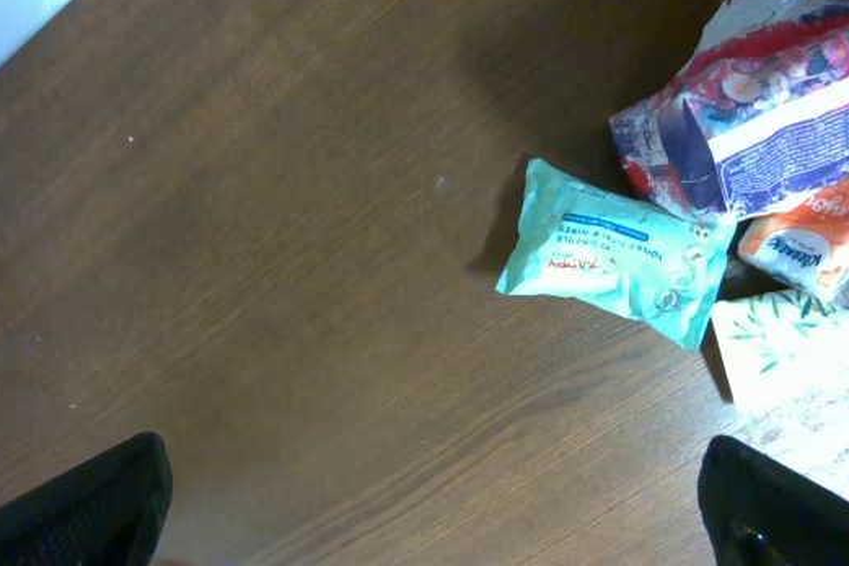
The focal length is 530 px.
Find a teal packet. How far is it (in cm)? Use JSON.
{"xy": [605, 253], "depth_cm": 30.4}
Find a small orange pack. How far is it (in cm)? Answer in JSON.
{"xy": [812, 245], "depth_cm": 28.0}
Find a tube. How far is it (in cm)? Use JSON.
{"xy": [794, 336], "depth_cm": 29.4}
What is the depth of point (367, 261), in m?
0.35
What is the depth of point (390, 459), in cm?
35.9
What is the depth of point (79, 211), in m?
0.38
